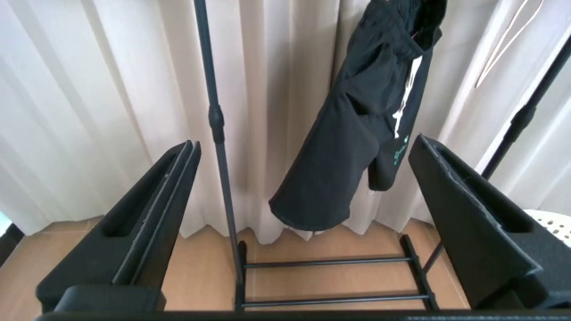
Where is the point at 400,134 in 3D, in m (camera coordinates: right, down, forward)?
(0.292, -0.061, 0.726)

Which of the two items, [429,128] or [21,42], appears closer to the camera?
[21,42]

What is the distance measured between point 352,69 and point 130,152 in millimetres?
937

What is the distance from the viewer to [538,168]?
3.867ft

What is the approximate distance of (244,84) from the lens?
2.908 feet

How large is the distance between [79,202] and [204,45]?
1139mm

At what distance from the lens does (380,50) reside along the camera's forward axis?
468 mm

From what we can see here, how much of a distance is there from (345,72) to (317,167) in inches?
7.31

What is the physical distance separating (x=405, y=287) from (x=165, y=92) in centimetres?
118.2

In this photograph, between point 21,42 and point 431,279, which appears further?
point 431,279

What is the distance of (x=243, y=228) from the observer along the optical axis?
4.576 ft

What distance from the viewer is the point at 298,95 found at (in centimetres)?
92.6

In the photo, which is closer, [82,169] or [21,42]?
[21,42]

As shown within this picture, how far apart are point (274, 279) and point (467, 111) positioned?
0.99 meters

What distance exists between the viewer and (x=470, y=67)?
0.85m

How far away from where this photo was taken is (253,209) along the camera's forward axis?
1246 mm

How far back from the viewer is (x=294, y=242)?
1.36m

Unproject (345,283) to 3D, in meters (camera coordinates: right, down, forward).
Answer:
(0.264, 0.520, 1.219)

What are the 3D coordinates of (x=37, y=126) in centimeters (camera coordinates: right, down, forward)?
(-82.9, -11.0, 98.8)

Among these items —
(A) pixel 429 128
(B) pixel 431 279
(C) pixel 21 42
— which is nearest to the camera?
(C) pixel 21 42

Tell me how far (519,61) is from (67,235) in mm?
1934

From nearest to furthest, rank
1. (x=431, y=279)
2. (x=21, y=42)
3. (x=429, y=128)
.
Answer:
(x=21, y=42) < (x=429, y=128) < (x=431, y=279)

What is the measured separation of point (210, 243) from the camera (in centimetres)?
135.3
